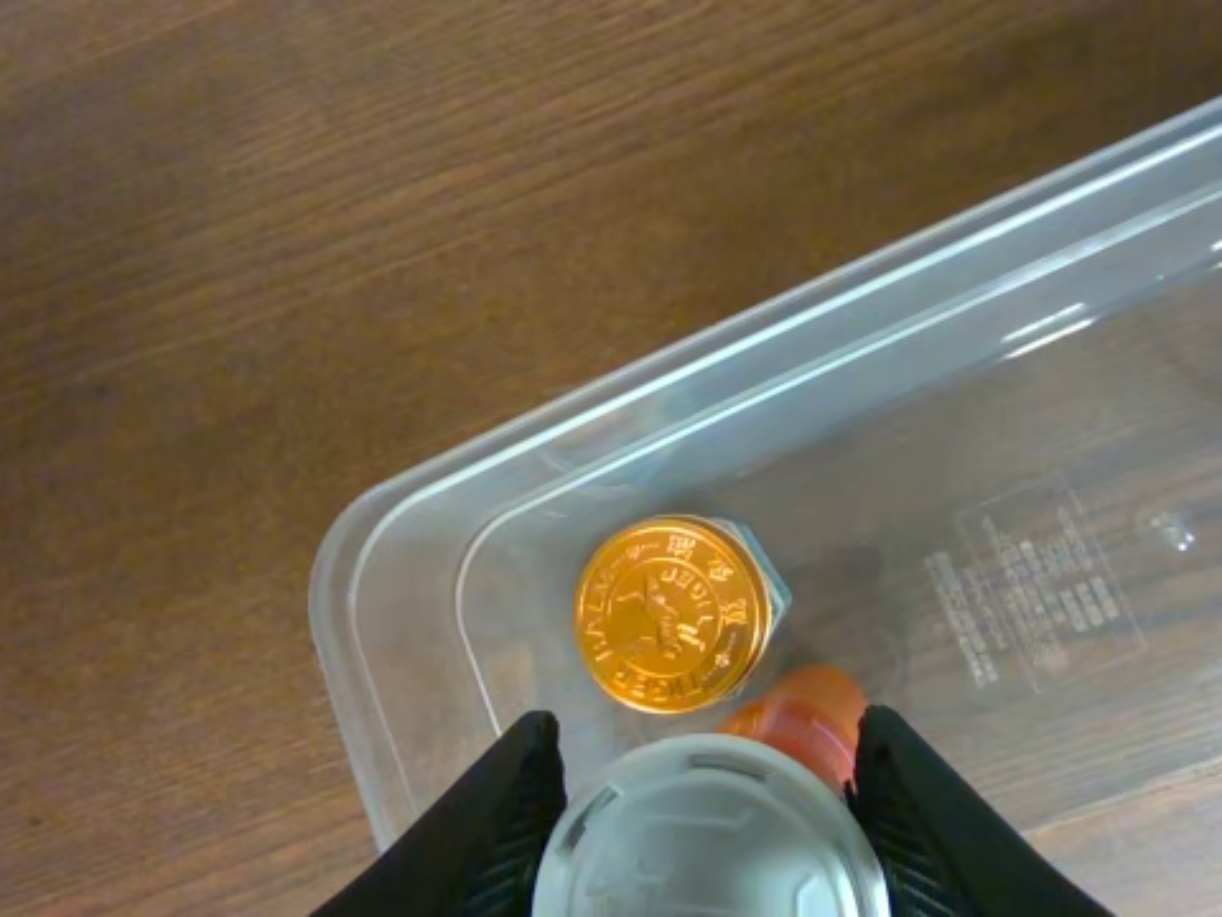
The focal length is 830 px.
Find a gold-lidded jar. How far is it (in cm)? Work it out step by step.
Location: (678, 597)
Edge pixels: (590, 667), (763, 556)
Apparent size = sqrt((763 - 590)^2 + (667 - 556)^2) = 206 px
Actual size: about 4.1 cm
Depth = focal length * actual size / apparent size = 830 * 4.1 / 206 = 16.5 cm
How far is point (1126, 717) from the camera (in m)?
0.203
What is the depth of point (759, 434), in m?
0.220
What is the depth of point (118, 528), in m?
0.247
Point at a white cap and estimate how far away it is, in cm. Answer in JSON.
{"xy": [706, 831], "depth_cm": 7.9}
